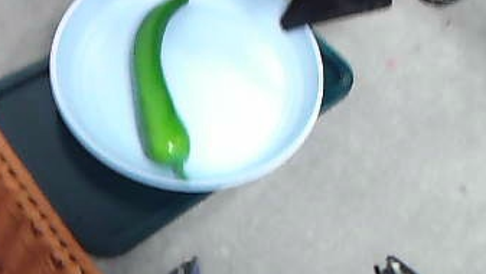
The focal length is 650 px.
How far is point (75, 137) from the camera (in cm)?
47.8
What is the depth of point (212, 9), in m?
0.56
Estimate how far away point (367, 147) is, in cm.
53.5
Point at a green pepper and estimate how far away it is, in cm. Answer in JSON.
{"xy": [163, 136], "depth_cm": 46.4}
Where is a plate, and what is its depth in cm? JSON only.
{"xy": [244, 78], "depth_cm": 53.8}
